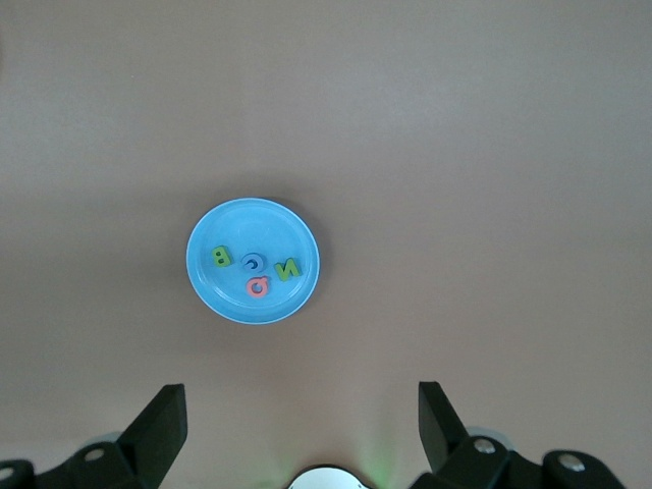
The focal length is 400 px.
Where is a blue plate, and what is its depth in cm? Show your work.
Pixel: (252, 255)
Edge pixels: (186, 261), (319, 261)
Size in pixels = 319 − 186 = 133 px
Real size ≈ 19.7 cm
Distance = focal length × real size / size in pixels = 400 × 19.7 / 133 = 59.2 cm
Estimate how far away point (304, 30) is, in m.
0.528
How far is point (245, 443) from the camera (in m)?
0.703
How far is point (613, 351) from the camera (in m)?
0.654
